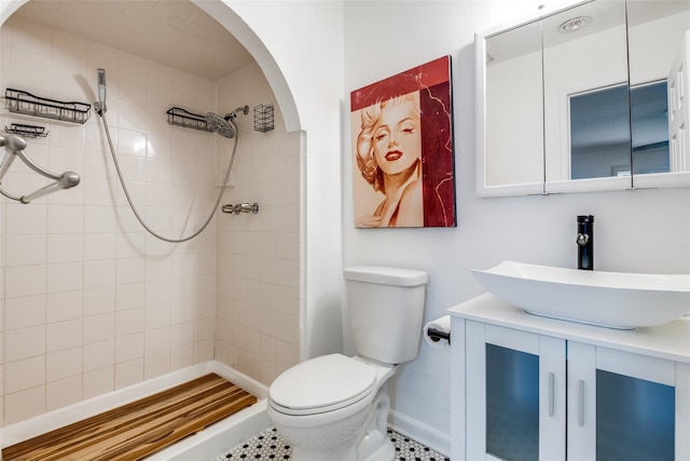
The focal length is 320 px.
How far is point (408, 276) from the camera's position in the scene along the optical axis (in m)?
1.41

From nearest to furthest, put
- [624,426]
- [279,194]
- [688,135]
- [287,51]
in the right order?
[624,426], [688,135], [287,51], [279,194]

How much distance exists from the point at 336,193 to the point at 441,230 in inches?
24.9

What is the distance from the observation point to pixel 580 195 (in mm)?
1126

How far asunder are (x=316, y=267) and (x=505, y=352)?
3.37 feet

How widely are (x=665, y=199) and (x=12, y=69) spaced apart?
2.76 m

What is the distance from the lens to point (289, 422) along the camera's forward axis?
1.07 meters

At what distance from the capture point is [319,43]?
1.73 meters

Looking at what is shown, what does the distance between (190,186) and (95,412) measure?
142cm

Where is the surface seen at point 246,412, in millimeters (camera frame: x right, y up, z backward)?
(-492, -909, -1620)

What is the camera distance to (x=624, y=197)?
3.45 ft

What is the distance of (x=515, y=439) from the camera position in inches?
34.6

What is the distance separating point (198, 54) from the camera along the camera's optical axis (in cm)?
198

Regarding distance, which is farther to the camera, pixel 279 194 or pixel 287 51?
pixel 279 194

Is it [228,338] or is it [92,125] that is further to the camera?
[228,338]

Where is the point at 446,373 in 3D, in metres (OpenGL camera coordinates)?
(0.46, -0.65, -1.47)

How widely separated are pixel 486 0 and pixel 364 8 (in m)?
0.69

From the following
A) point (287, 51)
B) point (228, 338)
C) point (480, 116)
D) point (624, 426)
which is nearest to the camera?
point (624, 426)

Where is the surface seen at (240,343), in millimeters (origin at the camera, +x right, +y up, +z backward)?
(-681, -741, -2125)

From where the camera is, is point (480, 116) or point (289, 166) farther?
point (289, 166)

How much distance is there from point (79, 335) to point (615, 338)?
7.72ft

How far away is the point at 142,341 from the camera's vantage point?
6.61 feet

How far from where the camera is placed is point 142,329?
6.62ft
